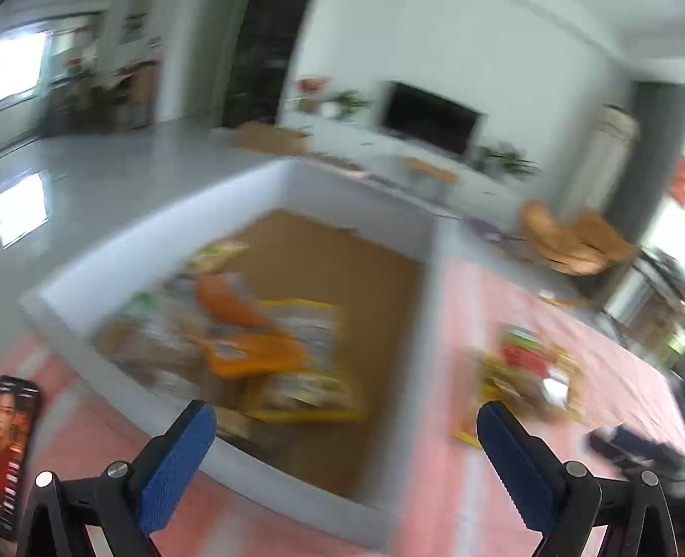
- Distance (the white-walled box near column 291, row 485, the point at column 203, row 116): 437.8 cm
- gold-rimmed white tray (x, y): not in view
